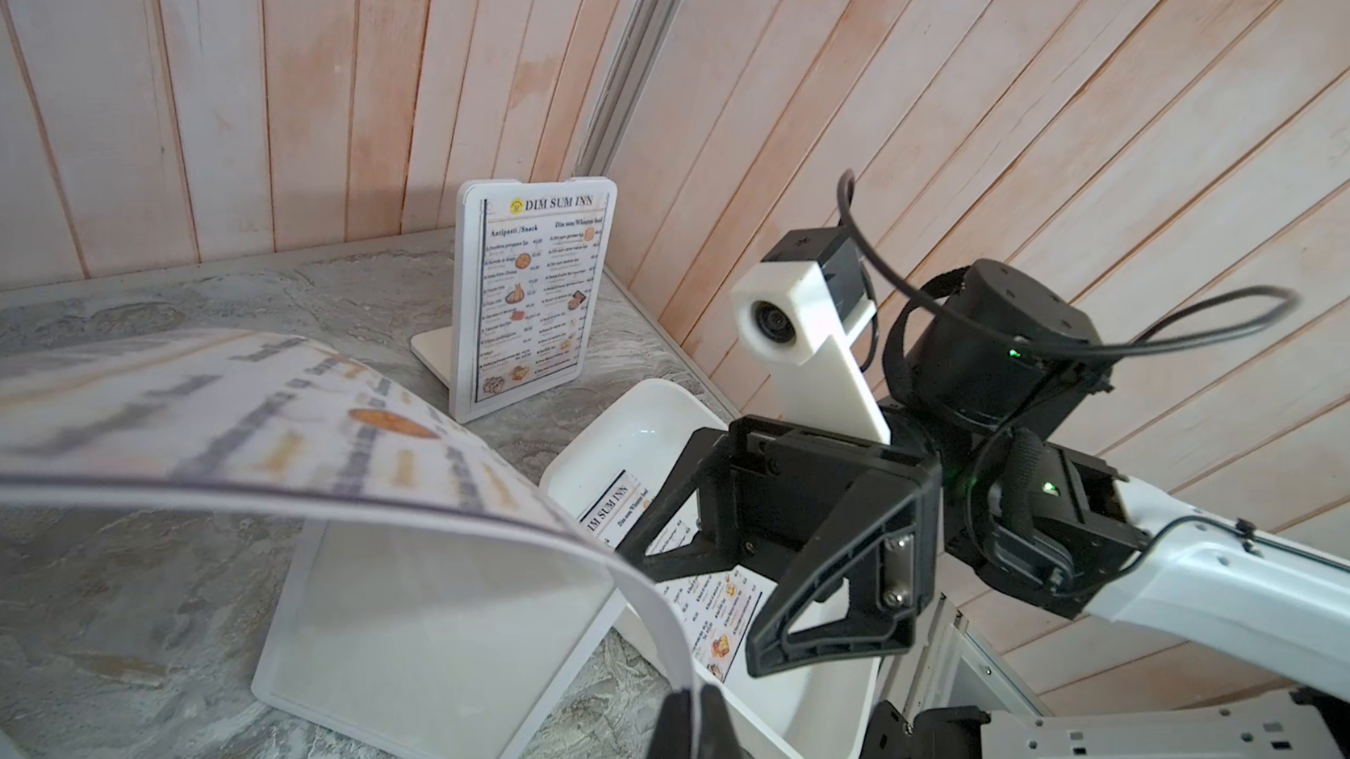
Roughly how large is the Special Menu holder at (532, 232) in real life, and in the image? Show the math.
Actual size ≈ 21.2 cm
Edges: (485, 414), (530, 184)
Apparent size = √((530 - 485)² + (414 - 184)²) = 234 px
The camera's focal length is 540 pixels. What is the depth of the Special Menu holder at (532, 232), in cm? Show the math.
Distance = focal length · actual size / apparent size = 540 · 21.2 / 234 = 48.9 cm
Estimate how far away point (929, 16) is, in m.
0.545
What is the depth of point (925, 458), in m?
0.209
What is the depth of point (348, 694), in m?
0.336
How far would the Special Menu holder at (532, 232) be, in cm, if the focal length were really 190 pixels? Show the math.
Distance = focal length · actual size / apparent size = 190 · 21.2 / 234 = 17.2 cm
